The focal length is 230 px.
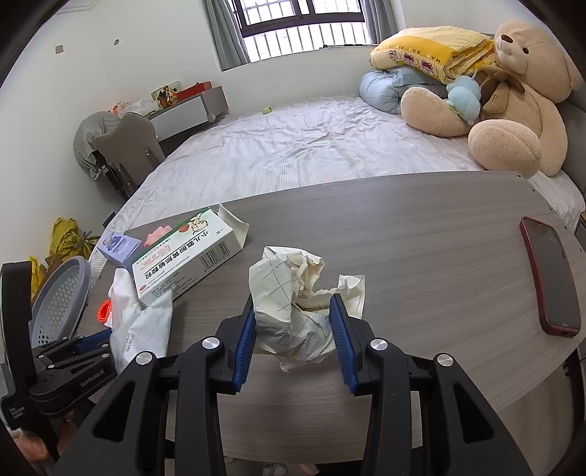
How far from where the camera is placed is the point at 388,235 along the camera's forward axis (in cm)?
21.8

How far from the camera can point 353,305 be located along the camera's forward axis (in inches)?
5.08

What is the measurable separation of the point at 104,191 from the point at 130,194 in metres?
0.282

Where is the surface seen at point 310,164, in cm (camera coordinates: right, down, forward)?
(4.3, -22.9, 57.0)

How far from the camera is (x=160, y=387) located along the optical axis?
0.190 feet

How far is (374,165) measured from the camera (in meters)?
0.509

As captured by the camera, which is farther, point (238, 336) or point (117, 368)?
point (117, 368)

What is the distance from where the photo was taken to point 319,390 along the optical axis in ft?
0.437

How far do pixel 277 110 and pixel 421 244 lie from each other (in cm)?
135.7

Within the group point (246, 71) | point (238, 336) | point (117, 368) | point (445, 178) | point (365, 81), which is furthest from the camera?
point (246, 71)

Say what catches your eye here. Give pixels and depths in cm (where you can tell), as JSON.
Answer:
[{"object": "grey wood table", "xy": [421, 238], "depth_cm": 20.6}, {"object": "red phone", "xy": [551, 278]}, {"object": "teddy bear", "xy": [513, 102]}]

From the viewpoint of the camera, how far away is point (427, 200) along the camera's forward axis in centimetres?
24.4

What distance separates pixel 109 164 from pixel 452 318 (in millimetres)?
1789

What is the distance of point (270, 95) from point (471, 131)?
56.11 inches

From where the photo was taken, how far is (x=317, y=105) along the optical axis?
1142 mm

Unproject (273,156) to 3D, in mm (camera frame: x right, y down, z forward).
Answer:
(-64, -287, 653)

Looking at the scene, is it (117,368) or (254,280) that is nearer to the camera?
(254,280)

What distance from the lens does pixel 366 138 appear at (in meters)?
0.654
